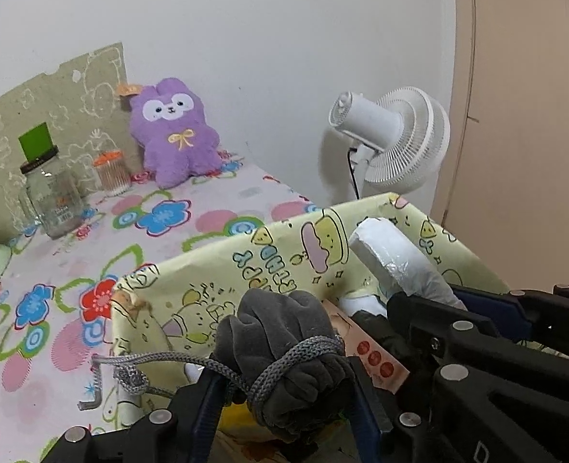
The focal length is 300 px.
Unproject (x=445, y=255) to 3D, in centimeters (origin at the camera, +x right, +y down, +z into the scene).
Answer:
(9.8, 1.1, 16.1)

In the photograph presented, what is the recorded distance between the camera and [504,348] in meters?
0.057

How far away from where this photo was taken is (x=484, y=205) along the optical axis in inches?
36.72

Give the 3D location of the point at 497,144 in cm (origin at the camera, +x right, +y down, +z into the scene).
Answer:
(72.4, -33.6, 80.0)

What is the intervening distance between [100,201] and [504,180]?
1.153 metres

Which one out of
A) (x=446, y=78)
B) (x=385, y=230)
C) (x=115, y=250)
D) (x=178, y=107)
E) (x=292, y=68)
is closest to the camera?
(x=385, y=230)

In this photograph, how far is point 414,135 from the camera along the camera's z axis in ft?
1.924

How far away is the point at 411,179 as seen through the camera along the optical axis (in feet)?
1.989

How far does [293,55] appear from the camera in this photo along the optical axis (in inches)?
24.14

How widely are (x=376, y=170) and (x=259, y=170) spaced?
321mm

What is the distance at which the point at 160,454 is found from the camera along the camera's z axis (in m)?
0.053

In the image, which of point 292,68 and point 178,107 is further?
point 292,68

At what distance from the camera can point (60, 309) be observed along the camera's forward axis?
258 millimetres

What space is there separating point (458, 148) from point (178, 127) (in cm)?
99.8

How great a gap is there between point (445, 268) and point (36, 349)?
1.233 feet

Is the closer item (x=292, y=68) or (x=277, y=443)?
(x=277, y=443)

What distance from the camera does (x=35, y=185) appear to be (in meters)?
0.331

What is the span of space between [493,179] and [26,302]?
1.264 meters

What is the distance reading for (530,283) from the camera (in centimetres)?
79.3

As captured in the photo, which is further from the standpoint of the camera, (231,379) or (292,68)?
(292,68)

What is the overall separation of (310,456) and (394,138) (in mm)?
647

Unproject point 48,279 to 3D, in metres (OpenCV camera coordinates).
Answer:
(-0.317, 0.048, 0.302)

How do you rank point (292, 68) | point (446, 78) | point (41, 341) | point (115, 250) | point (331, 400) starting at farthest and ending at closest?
point (446, 78) > point (292, 68) > point (115, 250) > point (41, 341) > point (331, 400)
